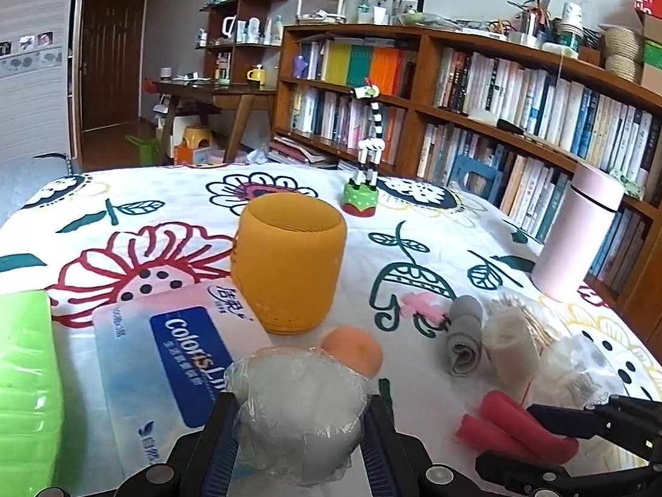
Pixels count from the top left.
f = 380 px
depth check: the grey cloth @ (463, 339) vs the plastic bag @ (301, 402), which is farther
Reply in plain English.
The grey cloth, I'd say.

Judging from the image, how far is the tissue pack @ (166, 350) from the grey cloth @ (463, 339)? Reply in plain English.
Looks like 19.0 cm.

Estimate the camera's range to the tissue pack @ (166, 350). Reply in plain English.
It's roughly 16.8 cm from the lens.

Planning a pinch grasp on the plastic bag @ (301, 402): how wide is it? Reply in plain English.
Approximately 3.6 cm.

